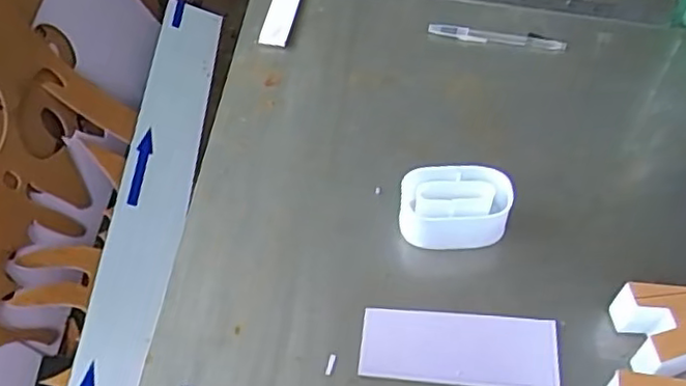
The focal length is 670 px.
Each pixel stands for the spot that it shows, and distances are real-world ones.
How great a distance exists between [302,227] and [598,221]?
0.818 feet

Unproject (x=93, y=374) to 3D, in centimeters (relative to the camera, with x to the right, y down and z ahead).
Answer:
(-46.4, 33.6, 124.8)

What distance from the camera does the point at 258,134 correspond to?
62.3 cm

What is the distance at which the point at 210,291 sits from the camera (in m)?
0.53

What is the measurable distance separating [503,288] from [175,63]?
1444 mm

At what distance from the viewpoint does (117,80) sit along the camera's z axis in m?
1.71

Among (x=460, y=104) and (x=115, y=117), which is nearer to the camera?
(x=460, y=104)

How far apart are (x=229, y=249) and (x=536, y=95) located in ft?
1.06

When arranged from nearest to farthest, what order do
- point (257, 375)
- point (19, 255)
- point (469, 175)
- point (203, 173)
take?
point (257, 375)
point (469, 175)
point (203, 173)
point (19, 255)

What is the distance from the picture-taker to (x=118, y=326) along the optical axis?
1.34 meters

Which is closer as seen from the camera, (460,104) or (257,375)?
(257,375)

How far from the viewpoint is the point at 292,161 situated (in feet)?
1.99

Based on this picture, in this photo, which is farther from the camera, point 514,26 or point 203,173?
point 514,26

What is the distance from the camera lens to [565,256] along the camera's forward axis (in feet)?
1.77

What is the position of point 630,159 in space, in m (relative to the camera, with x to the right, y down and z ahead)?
(0.258, -0.030, 0.602)

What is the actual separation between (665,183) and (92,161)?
3.863ft

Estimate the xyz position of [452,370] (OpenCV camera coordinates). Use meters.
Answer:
(0.077, 0.125, 0.473)

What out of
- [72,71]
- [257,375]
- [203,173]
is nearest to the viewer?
[257,375]

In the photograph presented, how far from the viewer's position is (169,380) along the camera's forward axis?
18.68 inches

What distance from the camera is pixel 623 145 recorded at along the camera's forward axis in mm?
610

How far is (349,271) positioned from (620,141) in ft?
0.92

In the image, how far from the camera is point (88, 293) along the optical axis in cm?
130.7

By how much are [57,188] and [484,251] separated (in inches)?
42.36
